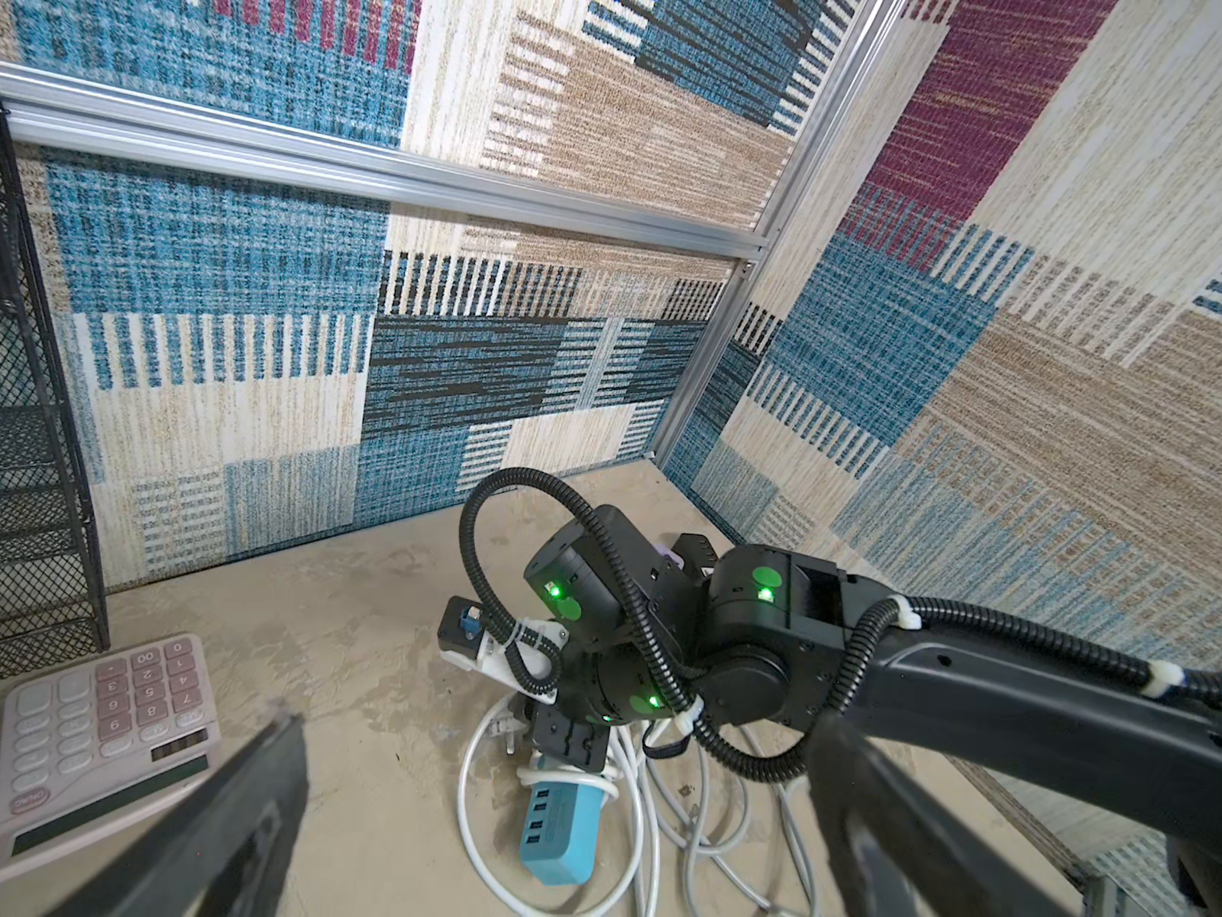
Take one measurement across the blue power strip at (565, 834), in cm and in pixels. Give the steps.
Real size ~ 5.3 cm
Edges: (524, 829), (597, 839)
Size in pixels = sqrt((597 - 524)**2 + (839 - 829)**2) = 74 px
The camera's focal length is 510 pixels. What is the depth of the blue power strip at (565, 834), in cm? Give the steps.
Depth = focal length * real size / size in pixels = 510 * 5.3 / 74 = 36.5 cm
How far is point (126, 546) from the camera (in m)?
0.435
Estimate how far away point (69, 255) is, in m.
0.312
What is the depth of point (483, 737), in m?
0.467
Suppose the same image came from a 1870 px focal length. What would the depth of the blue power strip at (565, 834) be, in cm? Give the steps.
Depth = focal length * real size / size in pixels = 1870 * 5.3 / 74 = 133.9 cm
